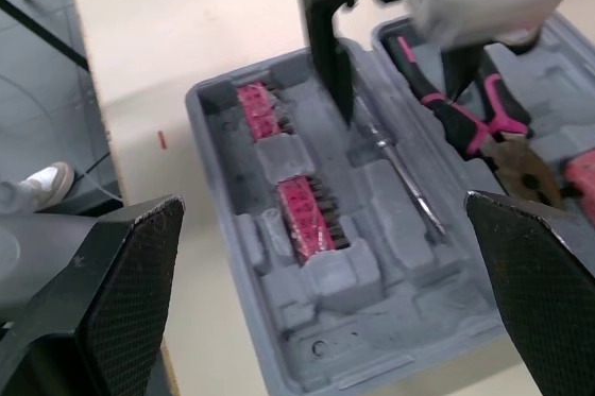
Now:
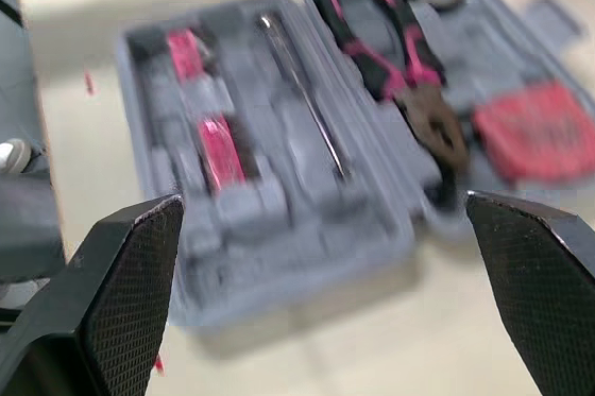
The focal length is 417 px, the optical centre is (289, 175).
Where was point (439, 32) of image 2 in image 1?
[520, 77]
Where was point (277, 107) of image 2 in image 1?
[358, 165]
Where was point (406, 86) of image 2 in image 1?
[491, 138]
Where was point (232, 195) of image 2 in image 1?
[321, 262]
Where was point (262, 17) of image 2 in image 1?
hidden
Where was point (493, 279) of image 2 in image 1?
on the gripper
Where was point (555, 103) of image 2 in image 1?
out of view
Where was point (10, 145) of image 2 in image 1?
[55, 169]
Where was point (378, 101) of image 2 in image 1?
[465, 156]
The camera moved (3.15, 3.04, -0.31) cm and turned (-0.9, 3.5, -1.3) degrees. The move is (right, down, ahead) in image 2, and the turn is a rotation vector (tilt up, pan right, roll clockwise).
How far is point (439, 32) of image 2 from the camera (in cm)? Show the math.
Match in image 1: (520, 77)
Lens distortion: small
Corrected for the turn = (520, 77) rotated by (0.9, -3.5, 1.3) degrees = (491, 78)
Parallax in x = 491 - 439 = 52 px
Pixels from centre = 491 - 289 = 202 px
Depth = (focal length · move right - pixels from centre · move ahead) / parallax = (417 · 3.15 - 202 · (-0.31)) / 52 = (1313.55 - (-62.62)) / 52 = 1376.17 / 52 = 26.5 cm
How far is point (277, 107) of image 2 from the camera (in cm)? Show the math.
Match in image 1: (358, 165)
Lens distortion: small
Corrected for the turn = (358, 165) rotated by (0.9, -3.5, 1.3) degrees = (332, 160)
Parallax in x = 332 - 277 = 55 px
Pixels from centre = 332 - 289 = 43 px
Depth = (focal length · move right - pixels from centre · move ahead) / parallax = (417 · 3.15 - 43 · (-0.31)) / 55 = (1313.55 - (-13.33)) / 55 = 1326.88 / 55 = 24.1 cm
